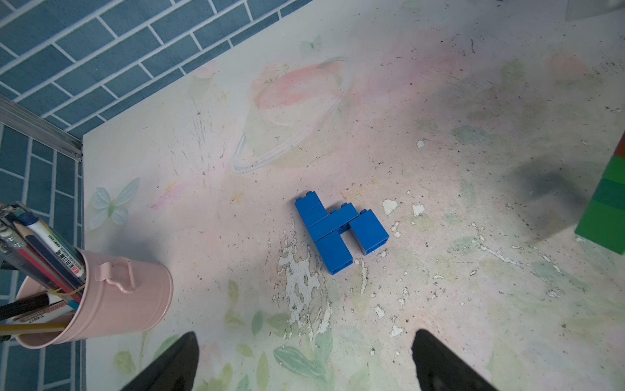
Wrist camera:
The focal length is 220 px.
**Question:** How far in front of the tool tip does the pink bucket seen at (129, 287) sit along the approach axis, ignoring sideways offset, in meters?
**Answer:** 0.128 m

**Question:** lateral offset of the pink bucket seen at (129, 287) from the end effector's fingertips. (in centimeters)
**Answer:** left: 20.5 cm

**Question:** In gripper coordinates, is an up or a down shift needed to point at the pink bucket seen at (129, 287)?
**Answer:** down

